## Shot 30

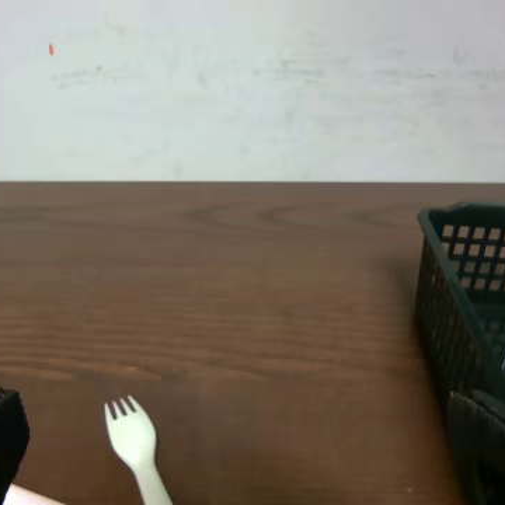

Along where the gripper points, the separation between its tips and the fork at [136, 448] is 11.9 centimetres.
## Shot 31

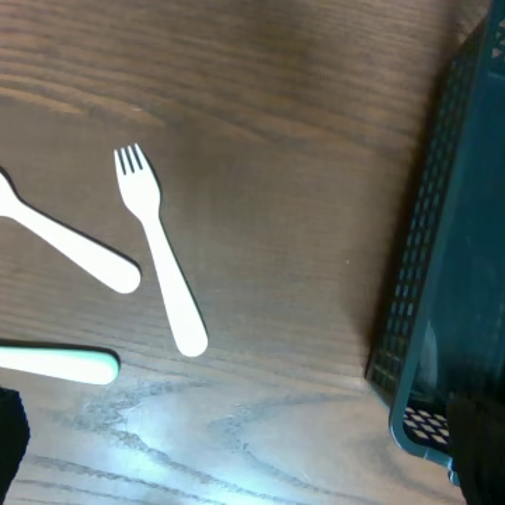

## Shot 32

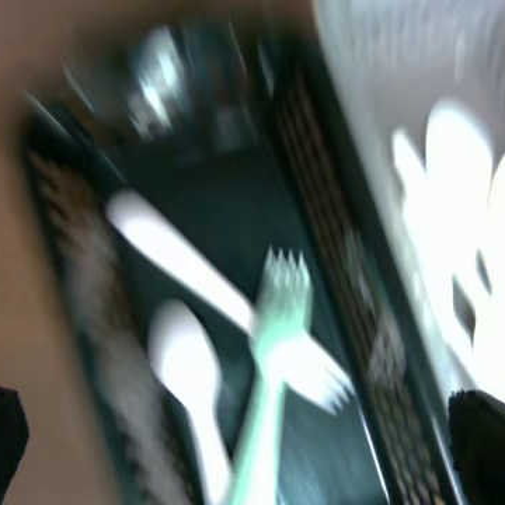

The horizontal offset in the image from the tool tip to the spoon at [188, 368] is 2.3 centimetres to the left.
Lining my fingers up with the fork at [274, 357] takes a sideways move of 2.4 centimetres to the right.
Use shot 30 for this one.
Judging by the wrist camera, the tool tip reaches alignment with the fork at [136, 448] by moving down.
